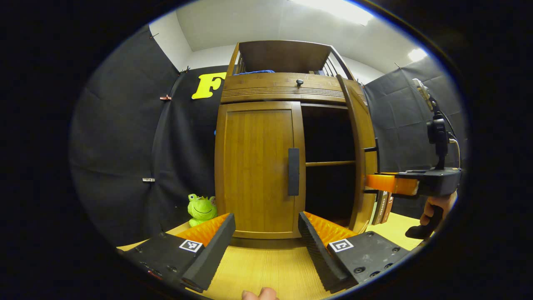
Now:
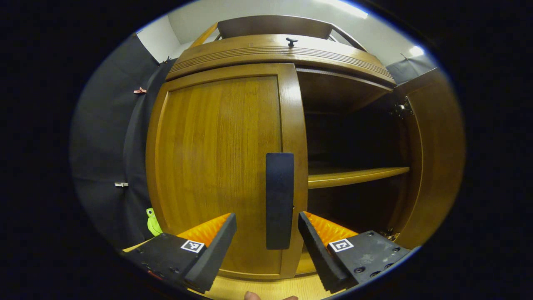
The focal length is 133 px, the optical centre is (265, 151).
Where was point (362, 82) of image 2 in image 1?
[340, 108]
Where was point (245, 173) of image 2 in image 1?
[277, 158]
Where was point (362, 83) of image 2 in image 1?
[340, 109]
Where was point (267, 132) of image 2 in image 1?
[287, 139]
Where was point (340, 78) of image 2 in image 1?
[326, 107]
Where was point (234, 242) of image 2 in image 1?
[267, 200]
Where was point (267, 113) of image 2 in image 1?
[287, 130]
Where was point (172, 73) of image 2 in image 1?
[225, 98]
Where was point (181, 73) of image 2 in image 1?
[233, 100]
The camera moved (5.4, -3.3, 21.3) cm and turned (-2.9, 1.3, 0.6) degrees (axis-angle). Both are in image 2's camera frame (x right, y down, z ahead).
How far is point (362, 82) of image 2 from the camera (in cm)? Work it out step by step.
In image 1: (340, 108)
Lens distortion: too large to triangulate
Estimated depth ≈ 19.1 cm
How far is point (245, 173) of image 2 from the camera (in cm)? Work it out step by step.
In image 1: (277, 158)
Lens distortion: small
Without the rotation = (277, 158) rotated by (2.9, -1.3, -0.6) degrees = (274, 151)
Shift in x = 274 - 245 = 29 px
Pixels from centre = 274 - 265 = 9 px
Depth = (focal length * move right - pixels from centre * move ahead) / shift = (133 * 5.4 - 9 * 21.3) / 29 = (718.2 - 191.7) / 29 = 526.5 / 29 = 18.2 cm
